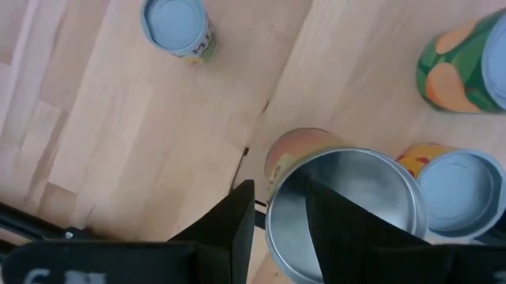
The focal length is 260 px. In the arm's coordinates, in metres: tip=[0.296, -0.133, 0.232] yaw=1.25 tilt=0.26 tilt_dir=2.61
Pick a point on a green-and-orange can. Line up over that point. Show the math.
Green-and-orange can: at (461, 66)
Where the gripper would land: (276, 185)
Offset right in the image ≈ 0.116 m
Offset up in the image ≈ 0.063 m
Image right, in the arm's axes = (cos(yaw), sin(yaw)) = (cos(1.25), sin(1.25)) = (0.315, 0.949)
Image up, in the arm's axes = (-sin(yaw), cos(yaw)) = (-0.949, 0.315)
Move = offset right × image right + offset up × image up = 0.116 × (0.315, 0.949) + 0.063 × (-0.949, 0.315) = (-0.023, 0.130) m
Target = tip + move = (0.296, -0.133) + (-0.023, 0.130) = (0.273, -0.003) m
Length of the move = √((-0.023)² + 0.130²) = 0.132 m
Lined up to begin with (within 0.02 m)? 0.132 ≥ 0.02, so no
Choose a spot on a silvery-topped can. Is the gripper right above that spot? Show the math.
Silvery-topped can: at (178, 28)
Where the gripper would land: (276, 185)
Offset right in the image ≈ -0.078 m
Offset up in the image ≈ 0.122 m
Image right, in the arm's axes = (cos(yaw), sin(yaw)) = (cos(1.25), sin(1.25)) = (0.315, 0.949)
Image up, in the arm's axes = (-sin(yaw), cos(yaw)) = (-0.949, 0.315)
Move = offset right × image right + offset up × image up = -0.078 × (0.315, 0.949) + 0.122 × (-0.949, 0.315) = (-0.140, -0.036) m
Target = tip + move = (0.296, -0.133) + (-0.140, -0.036) = (0.156, -0.169) m
Length of the move = √((-0.140)² + (-0.036)²) = 0.145 m
Lined up (within 0.02 m)? 0.145 ≥ 0.02, so no
